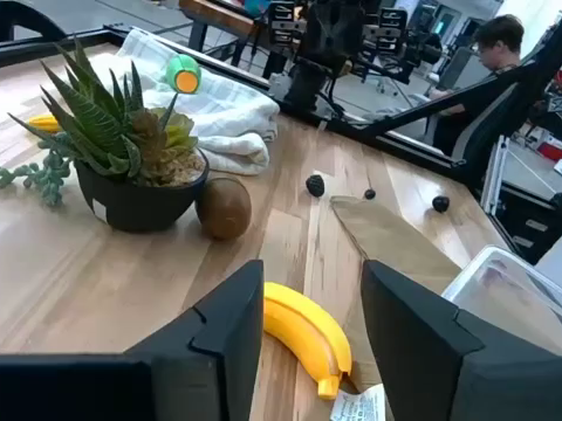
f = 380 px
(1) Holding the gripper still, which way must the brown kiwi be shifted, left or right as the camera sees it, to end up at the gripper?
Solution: right
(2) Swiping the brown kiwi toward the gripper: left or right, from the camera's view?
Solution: right
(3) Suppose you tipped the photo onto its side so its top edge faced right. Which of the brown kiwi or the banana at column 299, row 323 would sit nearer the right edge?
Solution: the brown kiwi
